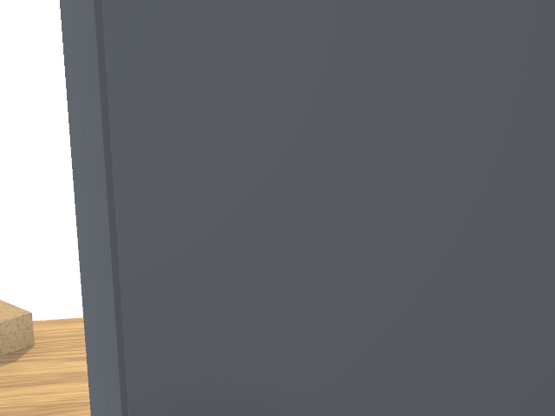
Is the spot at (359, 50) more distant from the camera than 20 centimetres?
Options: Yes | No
Yes
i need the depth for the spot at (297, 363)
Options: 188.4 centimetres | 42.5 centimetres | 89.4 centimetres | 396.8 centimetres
42.5 centimetres
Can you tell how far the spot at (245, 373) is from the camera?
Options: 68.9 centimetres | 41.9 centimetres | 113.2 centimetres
41.9 centimetres
